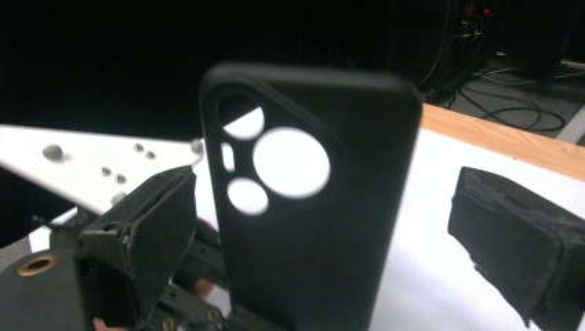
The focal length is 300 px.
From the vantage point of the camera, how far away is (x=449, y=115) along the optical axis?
48.9cm

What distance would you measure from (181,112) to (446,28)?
1.150 meters

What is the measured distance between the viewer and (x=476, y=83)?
1.685 metres

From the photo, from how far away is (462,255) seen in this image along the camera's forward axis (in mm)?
281

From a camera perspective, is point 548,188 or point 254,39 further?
point 254,39

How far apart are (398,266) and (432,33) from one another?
1.337 meters

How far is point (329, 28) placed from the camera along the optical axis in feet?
4.723

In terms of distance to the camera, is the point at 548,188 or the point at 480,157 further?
the point at 480,157

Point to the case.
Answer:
[311, 207]

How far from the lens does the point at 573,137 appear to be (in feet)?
3.978

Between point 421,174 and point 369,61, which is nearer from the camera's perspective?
point 421,174

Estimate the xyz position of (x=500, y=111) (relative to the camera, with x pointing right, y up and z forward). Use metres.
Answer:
(1.031, 0.270, 1.467)

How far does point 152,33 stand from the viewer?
912 millimetres

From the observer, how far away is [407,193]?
351 mm

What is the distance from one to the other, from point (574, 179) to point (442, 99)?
1431mm

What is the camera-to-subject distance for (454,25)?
131.8 centimetres

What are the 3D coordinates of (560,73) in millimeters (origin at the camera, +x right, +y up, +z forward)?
(1425, 486, 1573)

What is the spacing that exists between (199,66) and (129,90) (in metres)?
0.273
